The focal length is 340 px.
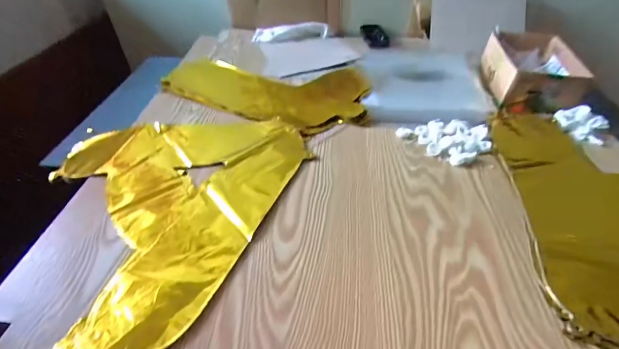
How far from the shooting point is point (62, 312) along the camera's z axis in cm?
34.6

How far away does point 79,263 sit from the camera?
0.389 meters

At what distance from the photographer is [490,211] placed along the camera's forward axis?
432 mm

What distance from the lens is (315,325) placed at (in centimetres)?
33.1

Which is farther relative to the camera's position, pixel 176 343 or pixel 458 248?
pixel 458 248

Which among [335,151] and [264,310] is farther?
[335,151]

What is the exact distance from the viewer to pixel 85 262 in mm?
389

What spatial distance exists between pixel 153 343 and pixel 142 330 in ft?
0.063

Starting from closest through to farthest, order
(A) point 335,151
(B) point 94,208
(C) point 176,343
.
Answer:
(C) point 176,343
(B) point 94,208
(A) point 335,151

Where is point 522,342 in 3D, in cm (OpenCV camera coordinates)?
(20.0, 15.7, 31.7)

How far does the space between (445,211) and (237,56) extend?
23.95 inches

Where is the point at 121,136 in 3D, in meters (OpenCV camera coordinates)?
(-0.308, -0.063, 0.554)

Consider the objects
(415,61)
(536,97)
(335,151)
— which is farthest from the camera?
(415,61)

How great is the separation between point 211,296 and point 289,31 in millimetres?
716

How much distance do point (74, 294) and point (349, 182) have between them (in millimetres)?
351

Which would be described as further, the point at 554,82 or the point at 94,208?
the point at 554,82

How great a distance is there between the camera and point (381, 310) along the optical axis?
0.340 metres

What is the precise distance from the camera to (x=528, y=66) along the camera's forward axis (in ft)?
2.238

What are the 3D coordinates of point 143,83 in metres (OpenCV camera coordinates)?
(-0.374, -0.205, 0.759)

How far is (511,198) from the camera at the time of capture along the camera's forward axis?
45.0cm

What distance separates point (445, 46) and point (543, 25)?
0.763 feet

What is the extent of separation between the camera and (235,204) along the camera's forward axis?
44.7cm

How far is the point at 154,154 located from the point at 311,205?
26.9cm
